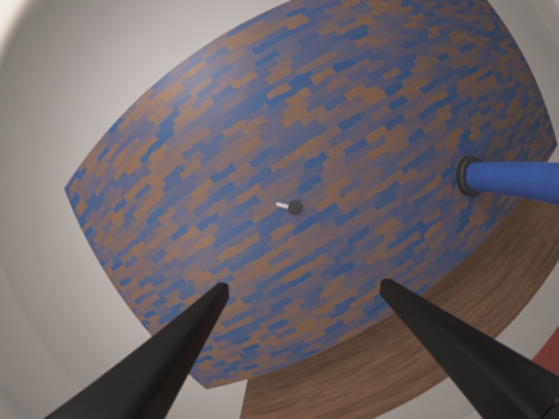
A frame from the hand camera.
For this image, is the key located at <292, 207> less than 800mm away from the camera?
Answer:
yes
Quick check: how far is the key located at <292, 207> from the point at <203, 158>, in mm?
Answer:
189
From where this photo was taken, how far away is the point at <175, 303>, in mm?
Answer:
451
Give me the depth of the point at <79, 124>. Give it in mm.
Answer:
1178
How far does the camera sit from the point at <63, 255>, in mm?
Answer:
1356
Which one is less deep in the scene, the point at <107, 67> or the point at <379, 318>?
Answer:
point at <379, 318>
